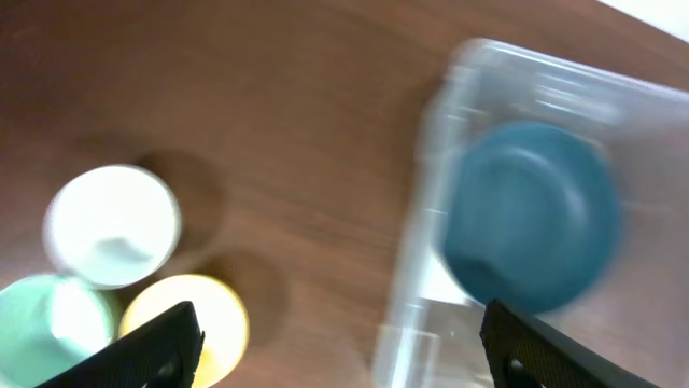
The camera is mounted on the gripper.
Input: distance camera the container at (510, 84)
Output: Its depth is about 0.347 metres.
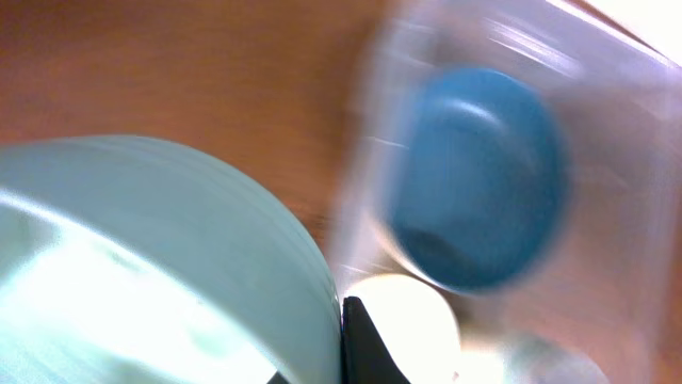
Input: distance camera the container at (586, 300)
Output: Its depth is about 0.447 metres.
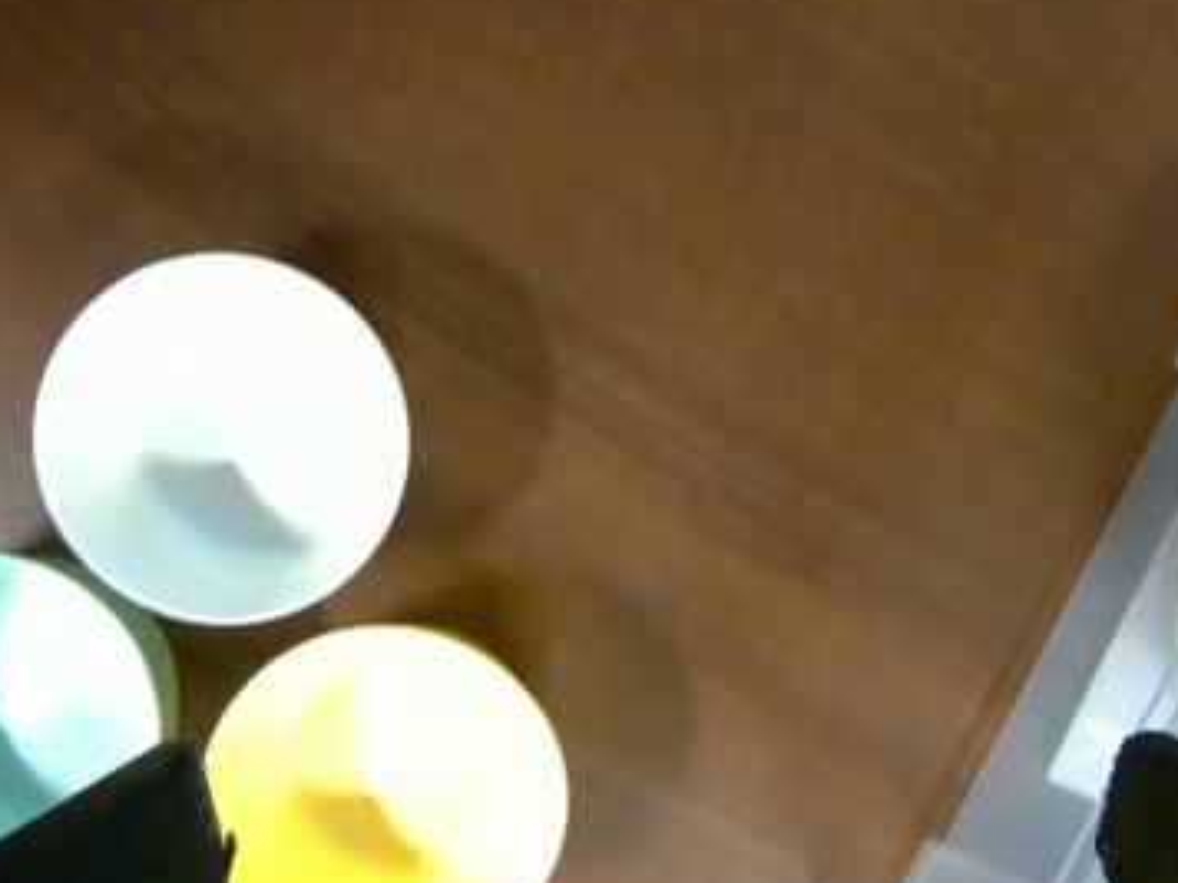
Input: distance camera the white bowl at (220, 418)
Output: Its depth is about 0.391 metres.
